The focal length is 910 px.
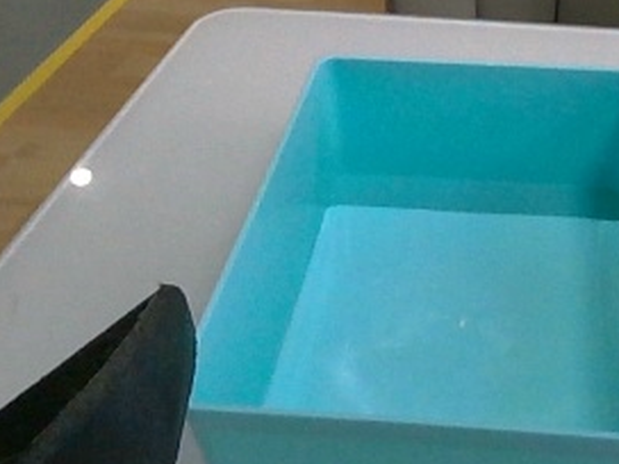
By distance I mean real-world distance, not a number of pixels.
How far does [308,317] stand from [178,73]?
1.244 ft

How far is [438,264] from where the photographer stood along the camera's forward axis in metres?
0.624

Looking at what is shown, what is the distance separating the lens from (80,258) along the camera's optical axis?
0.675m

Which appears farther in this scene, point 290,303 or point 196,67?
point 196,67

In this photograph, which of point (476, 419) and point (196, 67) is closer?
point (476, 419)

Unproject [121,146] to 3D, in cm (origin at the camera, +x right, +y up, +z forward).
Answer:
(-15.4, 7.3, 79.0)

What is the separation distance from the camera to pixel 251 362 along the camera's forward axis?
20.29 inches

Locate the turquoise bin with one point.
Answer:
(447, 449)

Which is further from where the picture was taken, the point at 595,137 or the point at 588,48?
the point at 588,48

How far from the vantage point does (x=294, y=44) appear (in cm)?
93.3

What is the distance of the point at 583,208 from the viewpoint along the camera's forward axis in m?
0.653

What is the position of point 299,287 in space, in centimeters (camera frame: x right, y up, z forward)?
(-0.5, -3.5, 60.7)

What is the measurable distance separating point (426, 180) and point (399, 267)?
0.096m

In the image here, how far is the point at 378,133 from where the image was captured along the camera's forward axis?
2.232 feet

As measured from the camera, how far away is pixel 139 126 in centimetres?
81.5

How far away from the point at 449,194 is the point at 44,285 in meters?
0.289

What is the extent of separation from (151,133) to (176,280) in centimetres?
20.0

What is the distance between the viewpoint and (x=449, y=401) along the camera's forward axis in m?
0.531
